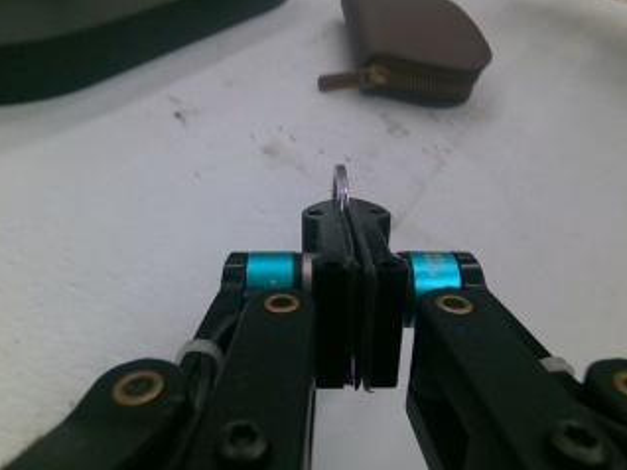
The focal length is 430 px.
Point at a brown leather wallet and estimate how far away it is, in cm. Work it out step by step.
Position in the image: (420, 52)
Opposite edges: (350, 38), (489, 58)
Apparent size = sqrt((489 - 350)^2 + (58 - 38)^2) = 140 px
Actual size ≈ 8.4 cm
Distance from the camera = focal length * actual size / apparent size = 430 * 8.4 / 140 = 25.8 cm
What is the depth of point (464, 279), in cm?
8.6
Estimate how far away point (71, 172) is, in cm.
18.4
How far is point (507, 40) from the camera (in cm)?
35.0
